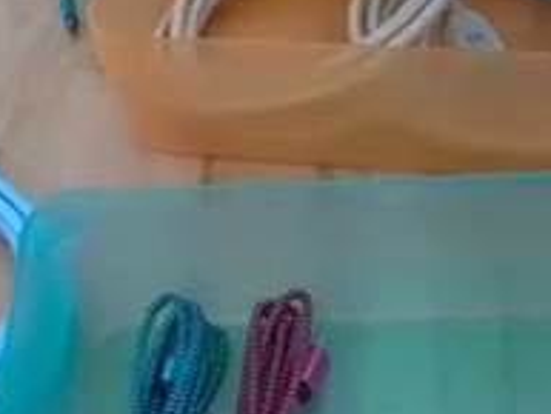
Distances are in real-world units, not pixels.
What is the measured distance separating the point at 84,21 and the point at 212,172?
131mm

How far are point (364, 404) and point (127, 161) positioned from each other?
0.516 feet

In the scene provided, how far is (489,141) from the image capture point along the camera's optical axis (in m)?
0.374

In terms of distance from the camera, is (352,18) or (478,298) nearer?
(478,298)

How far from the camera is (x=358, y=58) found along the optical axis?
0.353 m

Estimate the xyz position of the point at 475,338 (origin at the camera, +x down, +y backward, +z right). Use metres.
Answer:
(0.049, -0.345, 0.072)

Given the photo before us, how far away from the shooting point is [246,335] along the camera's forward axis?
344 mm

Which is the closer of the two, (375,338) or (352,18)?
(375,338)

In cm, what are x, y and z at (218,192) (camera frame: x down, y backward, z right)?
(-0.4, -31.9, -2.0)

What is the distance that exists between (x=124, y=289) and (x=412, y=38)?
0.154m

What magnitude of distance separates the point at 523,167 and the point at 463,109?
39 millimetres

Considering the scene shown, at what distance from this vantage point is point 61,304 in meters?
0.334

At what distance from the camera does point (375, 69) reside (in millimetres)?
356

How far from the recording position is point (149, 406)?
1.041 ft

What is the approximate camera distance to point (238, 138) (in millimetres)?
398

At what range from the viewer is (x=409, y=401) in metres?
0.328

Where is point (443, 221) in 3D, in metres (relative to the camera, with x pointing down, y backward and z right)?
(0.006, -0.321, 0.055)

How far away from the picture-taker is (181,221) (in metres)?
0.327

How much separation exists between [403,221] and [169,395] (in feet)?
0.328

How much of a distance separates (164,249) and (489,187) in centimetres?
11.5
